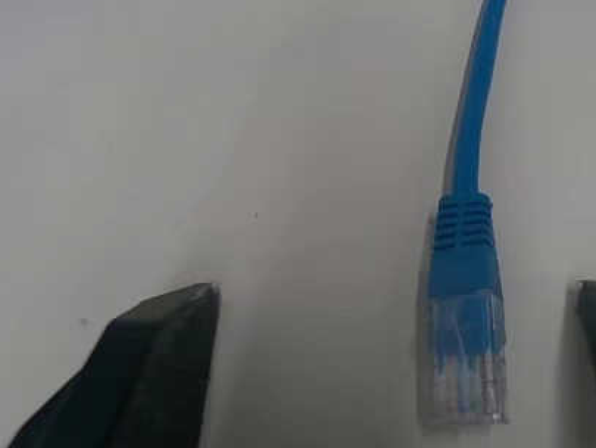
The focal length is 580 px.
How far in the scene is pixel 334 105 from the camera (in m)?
0.127

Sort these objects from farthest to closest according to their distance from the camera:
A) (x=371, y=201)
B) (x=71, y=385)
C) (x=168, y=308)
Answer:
(x=371, y=201) > (x=168, y=308) > (x=71, y=385)

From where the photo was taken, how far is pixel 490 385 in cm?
8.9

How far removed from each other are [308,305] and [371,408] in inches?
0.86

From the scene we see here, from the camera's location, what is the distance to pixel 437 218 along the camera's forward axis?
10.4 centimetres

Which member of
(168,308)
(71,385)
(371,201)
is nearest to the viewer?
(71,385)

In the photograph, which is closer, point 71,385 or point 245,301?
point 71,385

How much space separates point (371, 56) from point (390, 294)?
0.057 meters

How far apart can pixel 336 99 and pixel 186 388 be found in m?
0.071

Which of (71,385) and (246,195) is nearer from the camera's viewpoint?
(71,385)

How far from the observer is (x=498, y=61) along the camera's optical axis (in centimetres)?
12.6

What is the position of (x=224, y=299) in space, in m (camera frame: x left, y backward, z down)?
(0.013, -0.109, 0.014)

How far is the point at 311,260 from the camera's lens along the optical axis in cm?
11.1

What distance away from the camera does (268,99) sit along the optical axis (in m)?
0.130

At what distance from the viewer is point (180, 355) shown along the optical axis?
0.274ft

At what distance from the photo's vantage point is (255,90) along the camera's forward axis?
13.2cm

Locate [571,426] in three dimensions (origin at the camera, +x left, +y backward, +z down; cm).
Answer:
(-4.5, -9.0, 3.3)

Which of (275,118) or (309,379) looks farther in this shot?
(275,118)

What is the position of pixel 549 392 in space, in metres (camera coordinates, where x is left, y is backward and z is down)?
(-0.042, -0.093, 0.028)

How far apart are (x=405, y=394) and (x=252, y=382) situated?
0.087 ft

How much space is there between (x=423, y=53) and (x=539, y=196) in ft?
0.141

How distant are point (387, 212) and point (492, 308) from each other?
0.030 m

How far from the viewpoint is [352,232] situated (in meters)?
0.112
